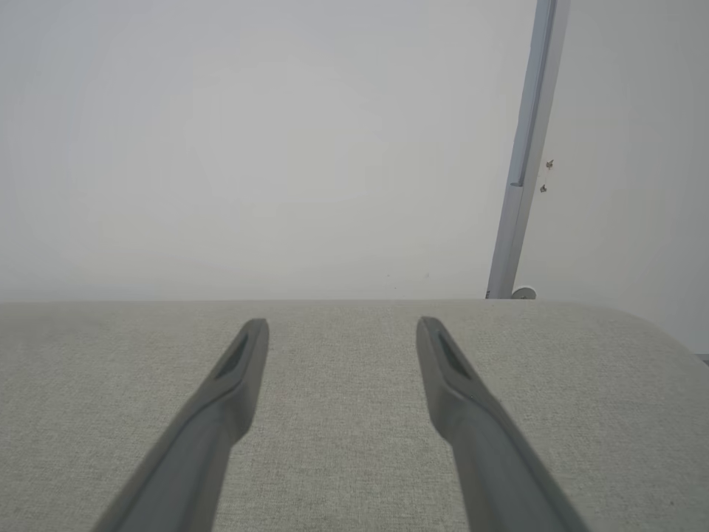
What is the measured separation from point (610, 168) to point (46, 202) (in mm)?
844

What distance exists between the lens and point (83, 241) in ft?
1.742

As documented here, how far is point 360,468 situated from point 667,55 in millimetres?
654

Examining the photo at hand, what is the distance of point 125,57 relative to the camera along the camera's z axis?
1.427 ft

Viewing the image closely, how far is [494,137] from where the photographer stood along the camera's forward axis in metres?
0.509

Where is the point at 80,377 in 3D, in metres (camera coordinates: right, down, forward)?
(-0.254, 0.103, 0.319)

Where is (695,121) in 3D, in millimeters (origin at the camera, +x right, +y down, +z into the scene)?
(502, -213, 542)

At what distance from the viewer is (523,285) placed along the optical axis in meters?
0.638

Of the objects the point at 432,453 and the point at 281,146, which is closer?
the point at 432,453

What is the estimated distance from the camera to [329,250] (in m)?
0.563

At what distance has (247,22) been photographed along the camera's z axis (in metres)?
0.432

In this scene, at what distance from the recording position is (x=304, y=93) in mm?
469

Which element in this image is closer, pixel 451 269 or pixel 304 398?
pixel 304 398

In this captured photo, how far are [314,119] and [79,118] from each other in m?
0.317

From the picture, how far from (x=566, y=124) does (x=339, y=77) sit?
33.0cm

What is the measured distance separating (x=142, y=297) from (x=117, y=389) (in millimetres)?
308

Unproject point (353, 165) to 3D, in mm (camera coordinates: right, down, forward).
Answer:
(-2, -140, 512)

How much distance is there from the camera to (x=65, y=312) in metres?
0.435

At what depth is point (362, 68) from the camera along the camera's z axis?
463 mm

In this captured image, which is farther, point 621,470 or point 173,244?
point 173,244

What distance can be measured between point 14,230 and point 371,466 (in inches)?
24.75
